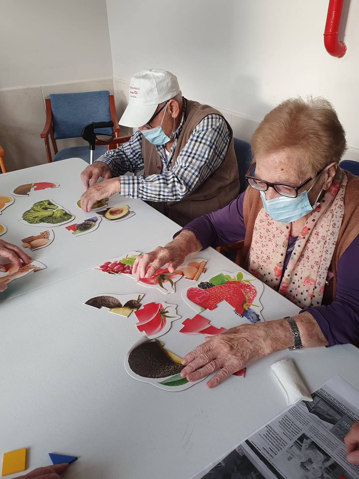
How far back from the lens is the black-framed eyeglasses at column 276, row 186? -> 1113 mm.
what depth is the floral scarf at -> 1223 mm.
Give the depth of the white baseball cap relative to the camera. -> 1570 mm.
